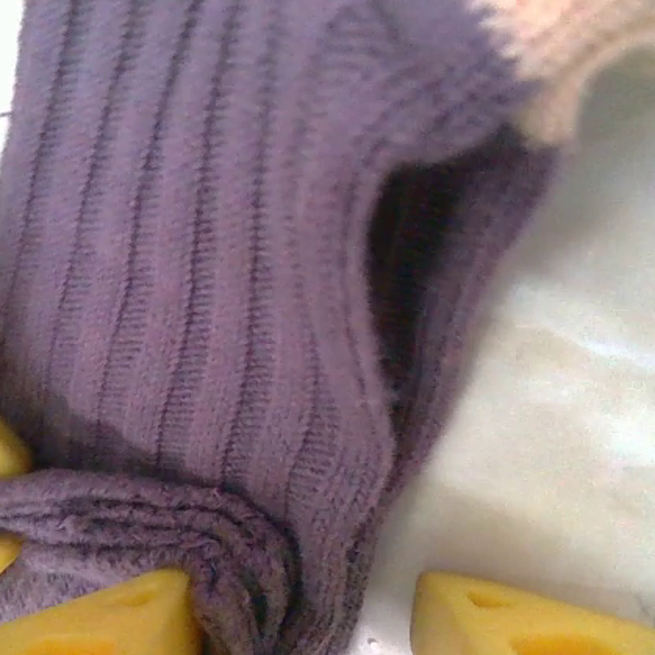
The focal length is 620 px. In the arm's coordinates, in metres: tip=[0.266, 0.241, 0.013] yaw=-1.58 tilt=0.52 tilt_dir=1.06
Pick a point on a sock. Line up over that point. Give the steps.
Sock: at (269, 183)
Going straight down, the gripper lands at: (320, 595)
Offset right in the image ≈ -0.004 m
Offset up in the image ≈ 0.060 m
Image right, in the arm's axes = (cos(yaw), sin(yaw)) = (cos(-1.58), sin(-1.58)) = (-0.009, -1.000)
Image up, in the arm's axes = (-sin(yaw), cos(yaw)) = (1.000, -0.009)
Move = offset right * image right + offset up * image up = -0.004 * (-0.009, -1.000) + 0.060 * (1.000, -0.009) = (0.060, 0.003) m
New position = tip + move = (0.266, 0.241) + (0.060, 0.003) = (0.326, 0.244) m
Length of the move = sqrt(0.060^2 + 0.003^2) = 0.060 m
Lined up already (within 0.02 m)? 0.060 >= 0.02, so no
